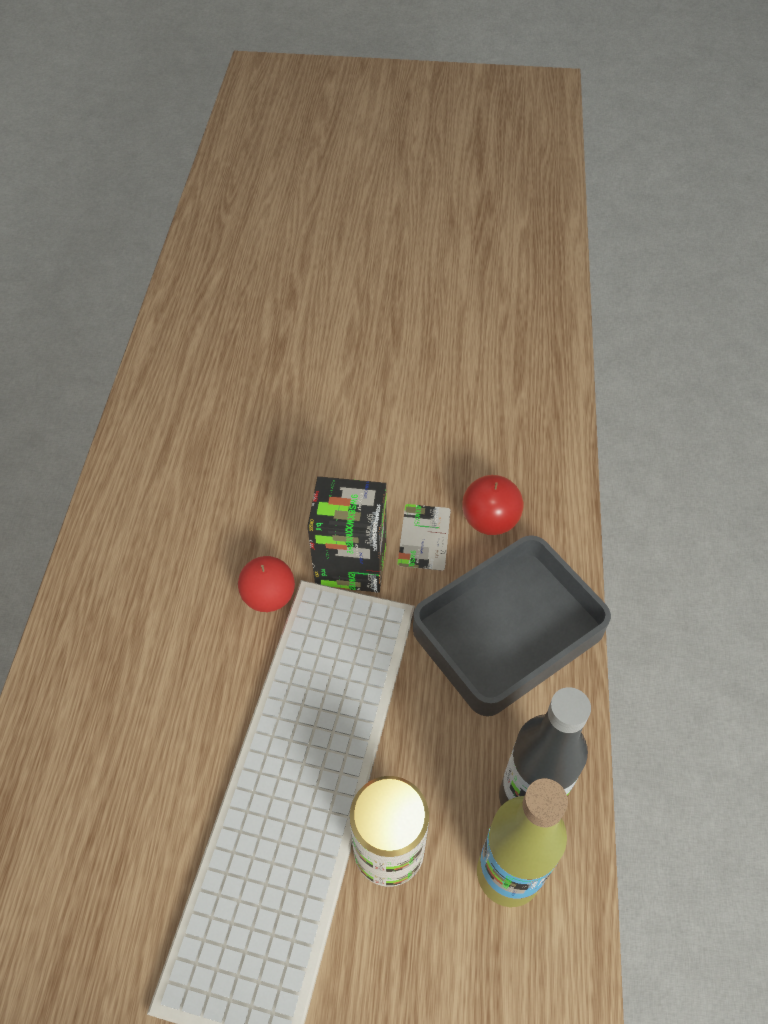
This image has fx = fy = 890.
How much distance separates the camera from the tray at column 509, row 624?
Roughly 96.4 centimeters
Camera distance of the keyboard at column 287, row 817?
Roughly 83.8 centimeters
Estimate the distance that separates the bottle at column 549, row 746 and the tray at column 509, row 624.
Roughly 26.4 centimeters
Farther one, the box at column 348, row 533 or pixel column 276, row 327?
Pixel column 276, row 327
Tell me how far into the scene pixel column 570, row 129 sits, measured from the camera.
Roughly 148.3 centimeters
What's the camera depth reading for the bottle at column 549, row 746?
Roughly 70.8 centimeters
